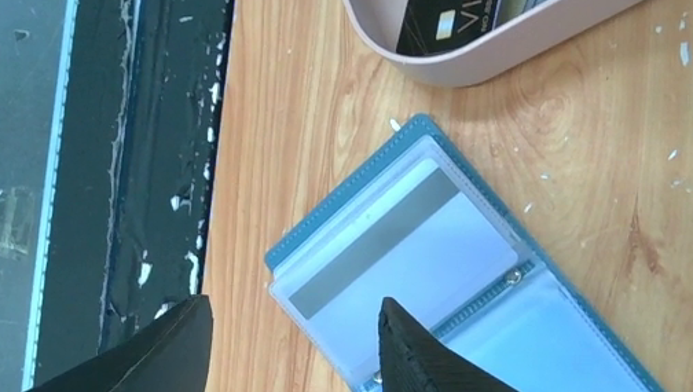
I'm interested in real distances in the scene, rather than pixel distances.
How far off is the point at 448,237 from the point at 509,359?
0.172ft

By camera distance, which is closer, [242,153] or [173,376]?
[173,376]

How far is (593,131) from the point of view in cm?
24.0

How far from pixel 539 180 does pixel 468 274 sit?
0.05 meters

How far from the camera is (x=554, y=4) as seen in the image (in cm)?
21.1

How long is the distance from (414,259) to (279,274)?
6.3 centimetres

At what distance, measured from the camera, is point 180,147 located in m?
0.33

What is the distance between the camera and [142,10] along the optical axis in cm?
35.3

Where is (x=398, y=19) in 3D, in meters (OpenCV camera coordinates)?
(0.023, -0.080, 0.278)

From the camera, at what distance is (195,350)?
128 millimetres

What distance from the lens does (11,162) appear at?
0.38 metres

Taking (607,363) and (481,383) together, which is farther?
(607,363)

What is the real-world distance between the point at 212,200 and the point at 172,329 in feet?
0.69

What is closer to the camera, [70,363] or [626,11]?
[626,11]

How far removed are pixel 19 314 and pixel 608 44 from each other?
0.36 metres

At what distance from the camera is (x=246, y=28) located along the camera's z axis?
319 millimetres

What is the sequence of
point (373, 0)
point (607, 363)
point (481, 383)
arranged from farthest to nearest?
point (373, 0) > point (607, 363) > point (481, 383)

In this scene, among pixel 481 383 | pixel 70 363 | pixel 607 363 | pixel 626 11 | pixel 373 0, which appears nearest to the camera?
pixel 481 383

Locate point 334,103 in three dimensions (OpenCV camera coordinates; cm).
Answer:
(-0.6, -4.4, 29.1)

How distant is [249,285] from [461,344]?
0.11 metres

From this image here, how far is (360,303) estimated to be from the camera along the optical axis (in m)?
0.25

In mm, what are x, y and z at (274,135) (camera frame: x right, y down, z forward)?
(-37, -30, 303)

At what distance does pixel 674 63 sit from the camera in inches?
9.14
